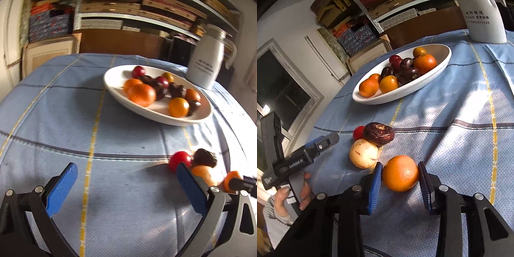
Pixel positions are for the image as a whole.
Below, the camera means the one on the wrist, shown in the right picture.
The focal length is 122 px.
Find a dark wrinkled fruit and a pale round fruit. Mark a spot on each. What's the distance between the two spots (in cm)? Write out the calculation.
Dark wrinkled fruit: pixel (379, 133), depth ≈ 15.2 cm
Pale round fruit: pixel (363, 155), depth ≈ 14.7 cm
Offset across the image ≈ 3.4 cm
Depth offset = 15.2 - 14.7 = 0.5 cm
Total distance = sqrt(offset across the image^2 + depth offset^2) = sqrt(3.4^2 + 0.5^2) = 3.4 cm
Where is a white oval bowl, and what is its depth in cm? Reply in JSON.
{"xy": [447, 57], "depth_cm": 17.1}
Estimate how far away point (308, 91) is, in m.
1.03
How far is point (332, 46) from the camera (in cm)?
106.0
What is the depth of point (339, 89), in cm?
129.5
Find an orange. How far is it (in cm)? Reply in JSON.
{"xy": [400, 175], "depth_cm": 10.2}
